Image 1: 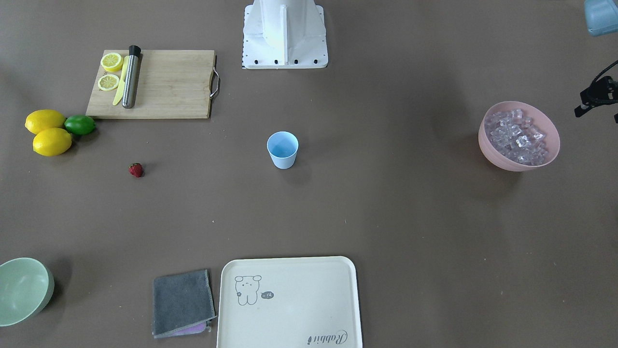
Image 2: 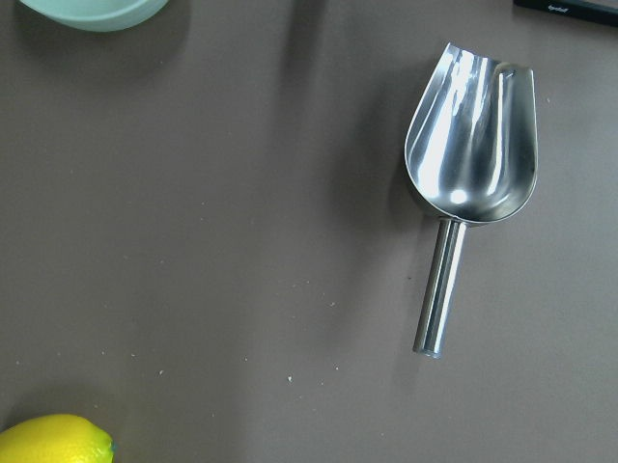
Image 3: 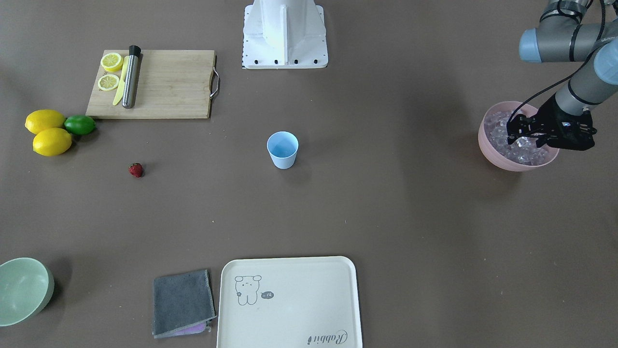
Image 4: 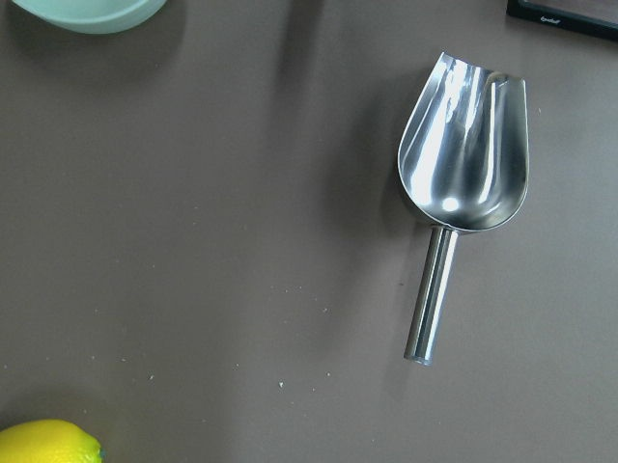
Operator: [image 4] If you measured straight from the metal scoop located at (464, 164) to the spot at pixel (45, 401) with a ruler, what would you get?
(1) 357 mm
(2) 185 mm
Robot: 1
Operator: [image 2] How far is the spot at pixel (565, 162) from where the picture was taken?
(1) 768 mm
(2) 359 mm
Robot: 2
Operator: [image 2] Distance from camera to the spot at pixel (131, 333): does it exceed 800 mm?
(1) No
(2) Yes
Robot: 1
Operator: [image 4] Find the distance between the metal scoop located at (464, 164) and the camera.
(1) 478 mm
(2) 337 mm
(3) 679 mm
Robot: 2
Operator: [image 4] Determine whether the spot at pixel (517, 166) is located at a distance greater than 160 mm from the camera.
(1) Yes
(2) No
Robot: 1
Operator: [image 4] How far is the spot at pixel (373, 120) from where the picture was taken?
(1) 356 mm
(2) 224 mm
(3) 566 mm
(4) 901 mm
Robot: 1
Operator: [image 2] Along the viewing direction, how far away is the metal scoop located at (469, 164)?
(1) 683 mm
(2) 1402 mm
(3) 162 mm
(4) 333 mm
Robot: 4
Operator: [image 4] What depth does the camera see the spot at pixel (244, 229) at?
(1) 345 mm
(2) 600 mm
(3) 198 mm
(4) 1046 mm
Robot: 1
